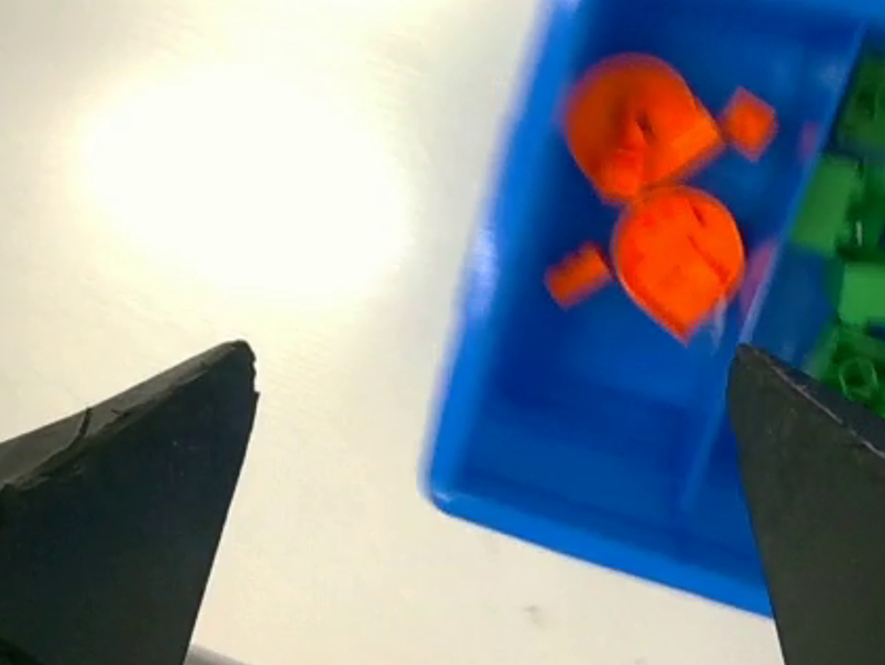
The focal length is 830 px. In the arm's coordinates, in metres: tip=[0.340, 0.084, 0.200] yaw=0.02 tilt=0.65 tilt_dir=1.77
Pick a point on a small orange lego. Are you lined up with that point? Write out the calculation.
Small orange lego: at (745, 118)
Where the gripper would land if it went straight down: (570, 199)
Gap right in the picture ≈ 0.065 m
Gap up in the picture ≈ 0.032 m
Picture right, in the arm's axes = (cos(yaw), sin(yaw)) = (cos(0.02), sin(0.02)) = (1.000, 0.020)
Picture up, in the arm's axes = (-sin(yaw), cos(yaw)) = (-0.020, 1.000)
Move = gap right × picture right + gap up × picture up = 0.065 × (1.000, 0.020) + 0.032 × (-0.020, 1.000) = (0.064, 0.033) m
New position = tip + move = (0.340, 0.084) + (0.064, 0.033) = (0.404, 0.117) m
Length of the move = √(0.064² + 0.033²) = 0.072 m
Lined up (within 0.02 m)? 0.072 ≥ 0.02, so no
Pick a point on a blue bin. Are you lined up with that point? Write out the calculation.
Blue bin: at (581, 432)
Where the gripper would land if it went straight down: (570, 199)
Gap right in the picture ≈ 0.006 m
Gap up in the picture ≈ -0.096 m
Picture right, in the arm's axes = (cos(yaw), sin(yaw)) = (cos(0.02), sin(0.02)) = (1.000, 0.020)
Picture up, in the arm's axes = (-sin(yaw), cos(yaw)) = (-0.020, 1.000)
Move = gap right × picture right + gap up × picture up = 0.006 × (1.000, 0.020) + (-0.096) × (-0.020, 1.000) = (0.008, -0.096) m
New position = tip + move = (0.340, 0.084) + (0.008, -0.096) = (0.348, -0.012) m
Length of the move = √(0.008² + (-0.096)²) = 0.096 m
Lined up (within 0.02 m)? 0.096 ≥ 0.02, so no
